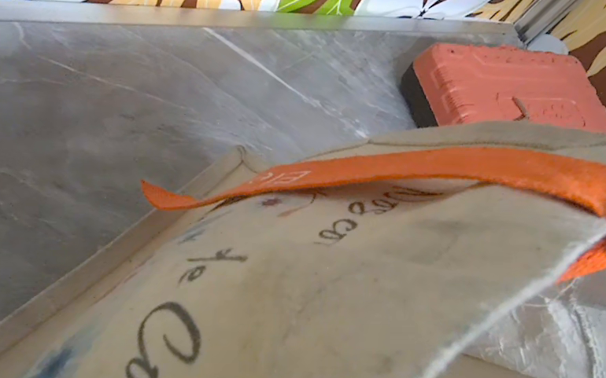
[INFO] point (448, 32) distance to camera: 72.5 cm.
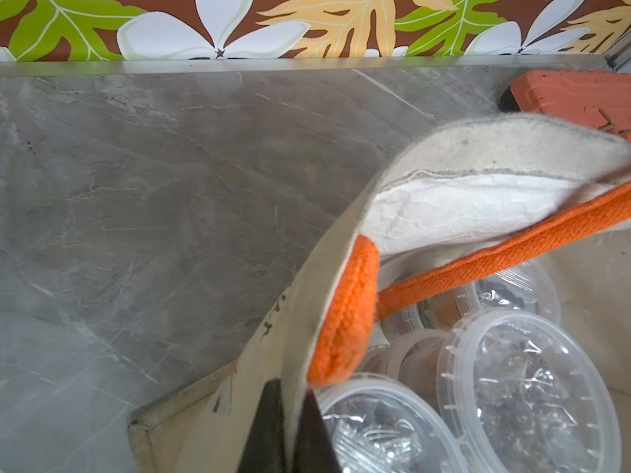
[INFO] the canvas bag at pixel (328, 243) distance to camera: 10.1 cm.
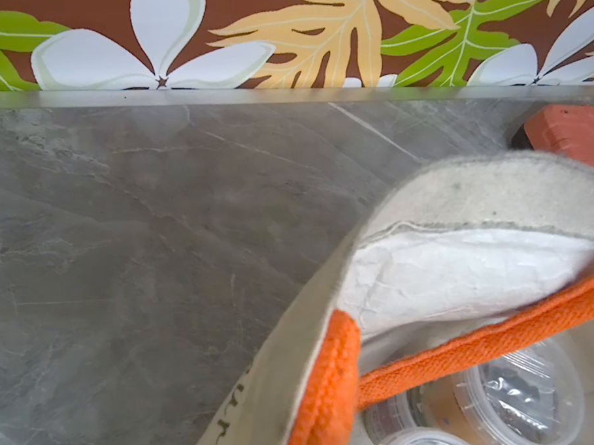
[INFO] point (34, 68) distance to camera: 39.3 cm.
